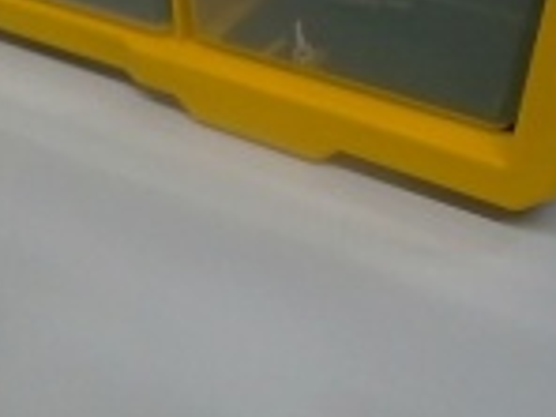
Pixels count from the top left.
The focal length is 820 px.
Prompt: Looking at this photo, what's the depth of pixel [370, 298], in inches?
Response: 9.3 in

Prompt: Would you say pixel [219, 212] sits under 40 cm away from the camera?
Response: yes

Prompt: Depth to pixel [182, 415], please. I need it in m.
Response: 0.206 m

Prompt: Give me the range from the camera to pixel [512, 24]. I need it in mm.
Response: 225 mm

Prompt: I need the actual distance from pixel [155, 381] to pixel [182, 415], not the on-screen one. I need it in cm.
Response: 1.3 cm

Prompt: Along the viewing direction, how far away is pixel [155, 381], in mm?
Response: 214 mm

